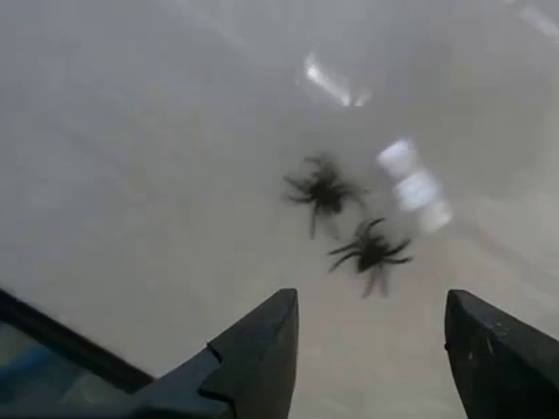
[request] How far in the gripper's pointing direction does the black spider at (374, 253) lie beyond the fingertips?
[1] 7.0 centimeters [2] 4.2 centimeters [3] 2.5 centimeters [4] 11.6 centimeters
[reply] [1]
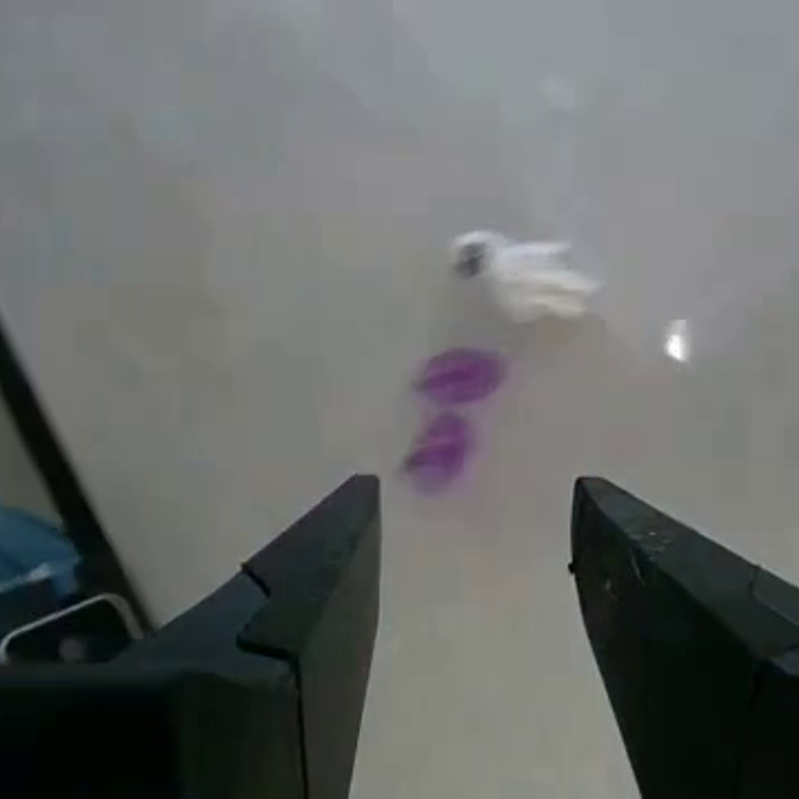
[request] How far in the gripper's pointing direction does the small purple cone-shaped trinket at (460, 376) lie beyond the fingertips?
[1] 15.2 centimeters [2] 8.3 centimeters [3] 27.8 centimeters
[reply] [2]
